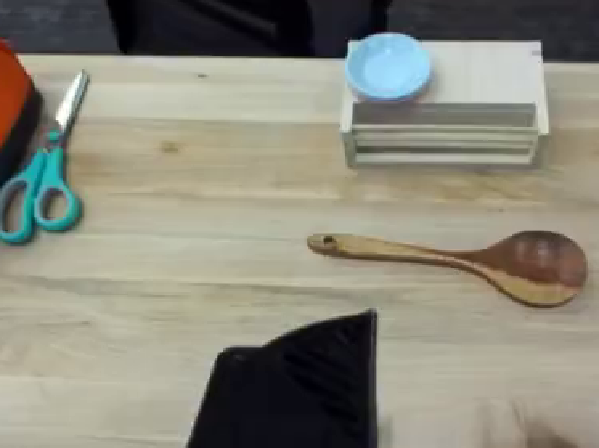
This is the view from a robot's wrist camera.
Quick check: the small pale blue dish wider than 14 cm? (Y/N)
=> N.
How far would I have to move to get from the spoon @ (532, 264) to the small pale blue dish @ (389, 58) in a straight line? Answer in a sentence.
=> It's about 22.9 cm.
Depth to the spoon, please. Tell me briefly.
=> 50.0 cm, roughly.
